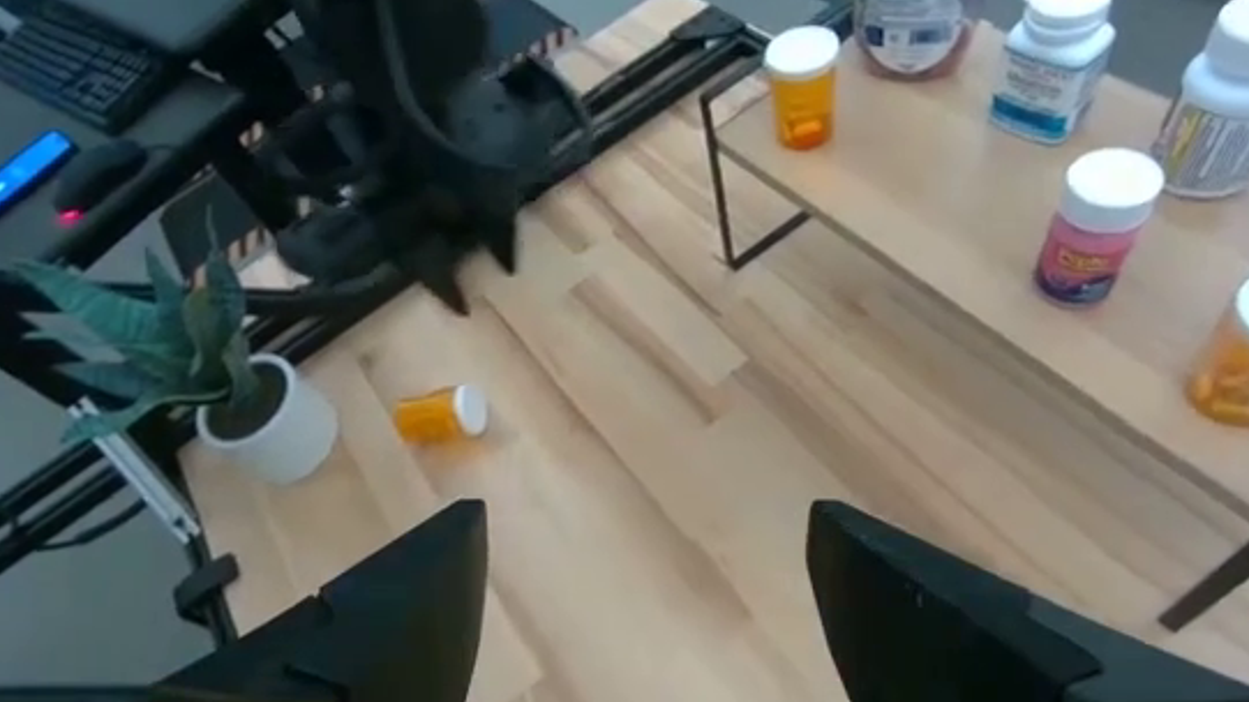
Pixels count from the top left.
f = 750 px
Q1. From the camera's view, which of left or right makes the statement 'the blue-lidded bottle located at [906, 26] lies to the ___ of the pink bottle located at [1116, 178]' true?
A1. left

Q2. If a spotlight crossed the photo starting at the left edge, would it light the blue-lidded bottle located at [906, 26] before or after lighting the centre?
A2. after

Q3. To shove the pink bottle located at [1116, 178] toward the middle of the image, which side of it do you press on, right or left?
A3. right

